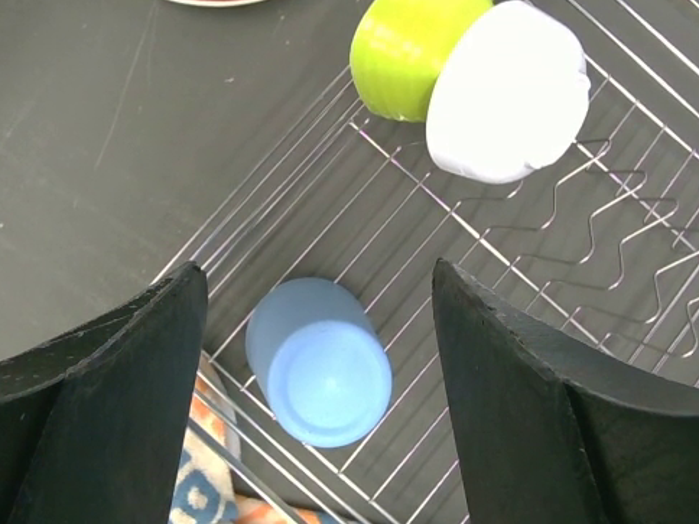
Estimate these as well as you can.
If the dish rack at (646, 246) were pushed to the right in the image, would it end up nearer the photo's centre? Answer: no
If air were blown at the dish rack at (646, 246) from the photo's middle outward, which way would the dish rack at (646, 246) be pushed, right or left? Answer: right
